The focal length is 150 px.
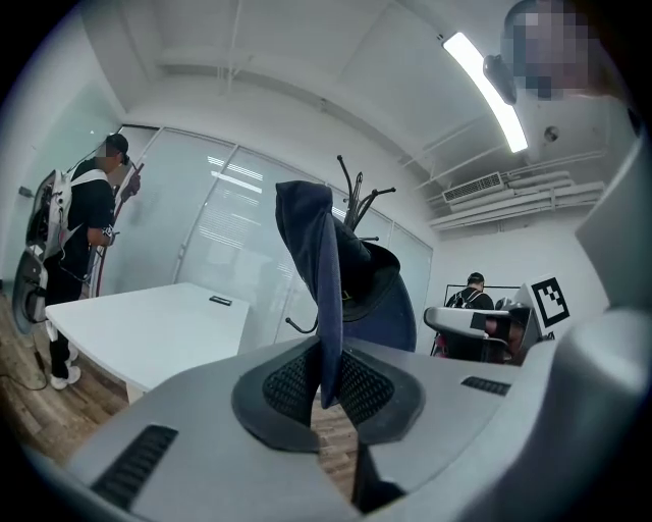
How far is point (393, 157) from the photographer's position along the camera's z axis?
2118mm

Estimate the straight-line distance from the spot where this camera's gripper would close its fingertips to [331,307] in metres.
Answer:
0.030

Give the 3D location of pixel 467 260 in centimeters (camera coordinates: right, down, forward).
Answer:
(213.2, 0.0, 180.1)

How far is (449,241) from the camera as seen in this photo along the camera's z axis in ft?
7.037

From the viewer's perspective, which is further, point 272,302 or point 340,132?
point 340,132

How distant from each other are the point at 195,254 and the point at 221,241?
0.851 ft

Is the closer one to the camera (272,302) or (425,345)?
(272,302)

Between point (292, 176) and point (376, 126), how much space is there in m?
1.418

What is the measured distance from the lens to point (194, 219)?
3.587 feet

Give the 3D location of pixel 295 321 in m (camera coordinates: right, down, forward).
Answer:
(-0.267, 0.587, 1.403)

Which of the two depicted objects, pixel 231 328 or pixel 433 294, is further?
pixel 433 294

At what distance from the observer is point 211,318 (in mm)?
610

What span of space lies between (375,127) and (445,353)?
252.8cm

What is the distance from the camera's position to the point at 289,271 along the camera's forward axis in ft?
4.630

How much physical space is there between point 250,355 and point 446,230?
10.308ft

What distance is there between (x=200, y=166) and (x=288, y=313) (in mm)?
1688

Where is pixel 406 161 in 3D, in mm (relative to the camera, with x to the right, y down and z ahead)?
(1355, -1615, 2073)

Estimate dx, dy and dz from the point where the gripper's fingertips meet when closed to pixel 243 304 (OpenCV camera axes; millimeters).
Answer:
(-638, 293, 1002)

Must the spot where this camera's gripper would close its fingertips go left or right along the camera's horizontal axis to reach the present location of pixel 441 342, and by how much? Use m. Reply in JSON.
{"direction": "right", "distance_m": 0.151}

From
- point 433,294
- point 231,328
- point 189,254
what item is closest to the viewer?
point 231,328

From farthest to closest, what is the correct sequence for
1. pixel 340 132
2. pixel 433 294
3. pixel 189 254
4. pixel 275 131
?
pixel 433 294, pixel 340 132, pixel 275 131, pixel 189 254

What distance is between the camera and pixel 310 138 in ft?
5.194

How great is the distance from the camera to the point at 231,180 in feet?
4.088

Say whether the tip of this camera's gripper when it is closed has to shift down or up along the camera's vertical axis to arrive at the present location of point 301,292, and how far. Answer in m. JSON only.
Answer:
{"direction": "down", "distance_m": 0.249}

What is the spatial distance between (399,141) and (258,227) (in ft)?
7.299

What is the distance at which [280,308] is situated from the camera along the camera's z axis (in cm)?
135.6

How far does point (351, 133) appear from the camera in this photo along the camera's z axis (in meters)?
1.838
